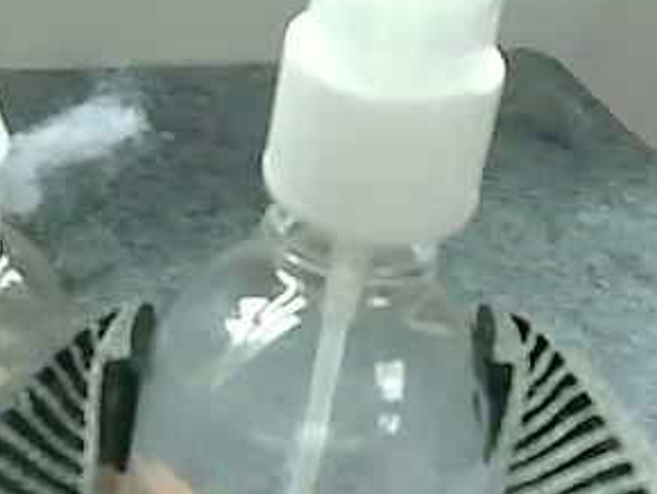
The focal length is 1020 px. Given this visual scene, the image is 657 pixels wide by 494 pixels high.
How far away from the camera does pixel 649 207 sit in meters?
0.388

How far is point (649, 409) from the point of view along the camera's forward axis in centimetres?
29.2

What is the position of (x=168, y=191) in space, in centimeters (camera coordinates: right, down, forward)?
(-5.2, -1.8, 33.0)

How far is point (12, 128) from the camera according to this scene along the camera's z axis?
1.113ft

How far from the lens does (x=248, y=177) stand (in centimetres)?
34.6

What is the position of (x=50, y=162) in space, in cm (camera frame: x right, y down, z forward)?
(-9.0, -2.7, 32.9)

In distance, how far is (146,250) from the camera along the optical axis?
30.1 cm

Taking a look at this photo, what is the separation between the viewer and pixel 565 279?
33.5 centimetres

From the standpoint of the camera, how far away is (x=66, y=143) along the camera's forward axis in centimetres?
33.8

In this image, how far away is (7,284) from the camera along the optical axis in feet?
0.415

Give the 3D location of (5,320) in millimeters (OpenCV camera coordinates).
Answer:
(-40, 9, 128)

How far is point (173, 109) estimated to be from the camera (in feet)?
1.220
